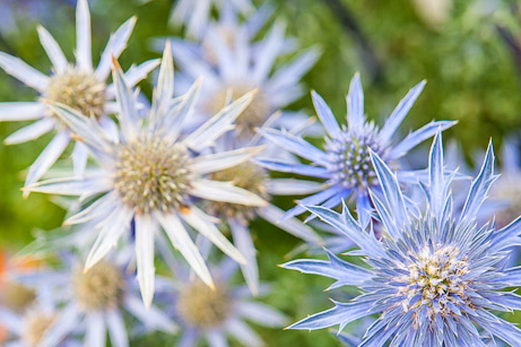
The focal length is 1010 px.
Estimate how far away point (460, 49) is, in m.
0.350
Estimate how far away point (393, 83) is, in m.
0.370
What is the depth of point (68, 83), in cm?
24.9
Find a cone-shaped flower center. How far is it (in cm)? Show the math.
Location: (153, 174)
Opposite edges: (131, 141), (175, 209)
Apparent span = √((175 - 131)² + (209 - 141)²) = 81 px
Real span ≈ 2.0 cm
Depth = focal length · real span / apparent span = 1010 · 2.0 / 81 = 24.9 cm
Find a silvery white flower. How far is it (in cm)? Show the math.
Location: (153, 175)
Opposite edges: (144, 302), (168, 46)
Apparent span = √((168 - 144)² + (302 - 46)²) = 257 px
Real span ≈ 6.2 cm
Depth = focal length · real span / apparent span = 1010 · 6.2 / 257 = 24.4 cm
